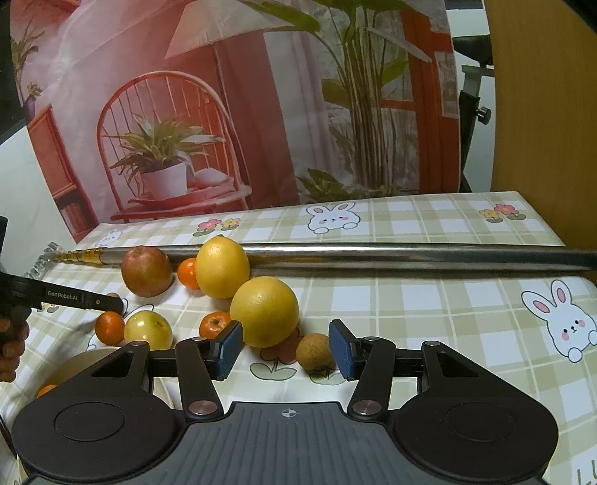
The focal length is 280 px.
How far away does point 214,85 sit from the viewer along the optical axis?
0.51 m

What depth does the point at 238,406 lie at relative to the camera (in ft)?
0.19

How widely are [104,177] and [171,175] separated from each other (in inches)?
9.73

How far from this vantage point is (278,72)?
0.49 m

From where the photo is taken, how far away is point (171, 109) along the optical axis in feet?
1.81

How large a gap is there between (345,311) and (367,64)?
1.644 feet

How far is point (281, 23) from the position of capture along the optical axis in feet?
1.36

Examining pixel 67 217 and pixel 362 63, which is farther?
pixel 67 217

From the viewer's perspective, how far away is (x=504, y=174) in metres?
0.37

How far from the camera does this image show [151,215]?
74.4 cm

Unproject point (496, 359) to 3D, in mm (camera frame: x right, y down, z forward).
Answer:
(165, 78, 164)

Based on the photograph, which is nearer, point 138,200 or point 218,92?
point 218,92

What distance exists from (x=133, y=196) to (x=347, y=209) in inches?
24.87

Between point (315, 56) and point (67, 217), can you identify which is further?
point (67, 217)

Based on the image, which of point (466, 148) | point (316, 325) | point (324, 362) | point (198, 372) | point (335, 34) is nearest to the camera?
point (198, 372)

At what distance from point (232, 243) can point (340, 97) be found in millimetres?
426

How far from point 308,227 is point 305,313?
0.522 feet

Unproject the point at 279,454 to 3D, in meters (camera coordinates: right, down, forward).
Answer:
(-0.002, 0.037, 0.044)

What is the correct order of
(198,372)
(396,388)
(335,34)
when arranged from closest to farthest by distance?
(198,372) → (396,388) → (335,34)

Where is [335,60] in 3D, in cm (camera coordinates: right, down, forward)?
(9.6, -40.7, 45.5)

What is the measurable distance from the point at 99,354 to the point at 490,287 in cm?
39.5

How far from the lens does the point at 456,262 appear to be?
0.785ft

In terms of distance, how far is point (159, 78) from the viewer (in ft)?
1.64
